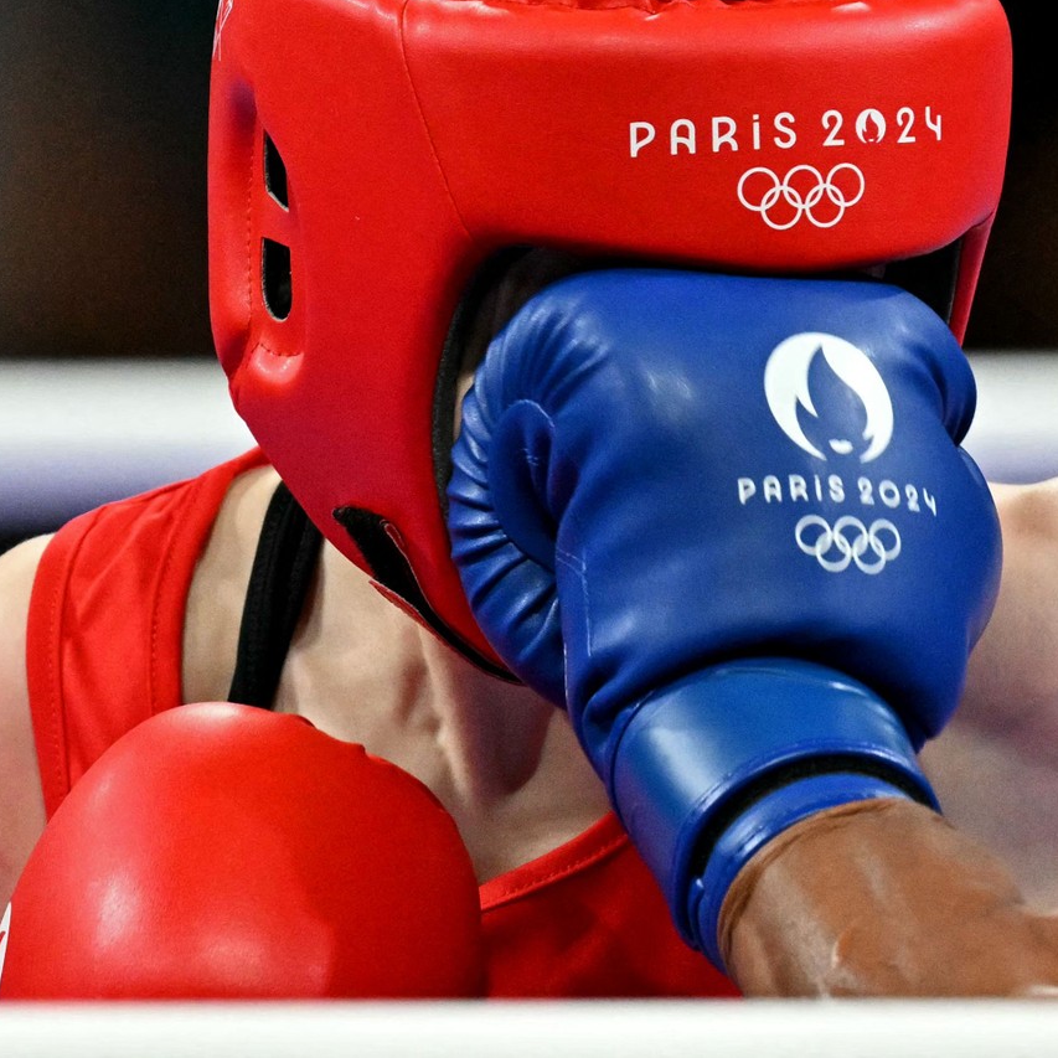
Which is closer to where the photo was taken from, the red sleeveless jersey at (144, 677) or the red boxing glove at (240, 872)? The red boxing glove
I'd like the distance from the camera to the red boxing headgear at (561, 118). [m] ~0.946 meters
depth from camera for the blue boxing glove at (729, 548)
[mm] ~868 millimeters
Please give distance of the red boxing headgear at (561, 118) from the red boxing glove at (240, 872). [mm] ~234 millimeters
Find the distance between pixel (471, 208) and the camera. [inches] ~37.7 inches
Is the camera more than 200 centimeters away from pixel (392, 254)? No
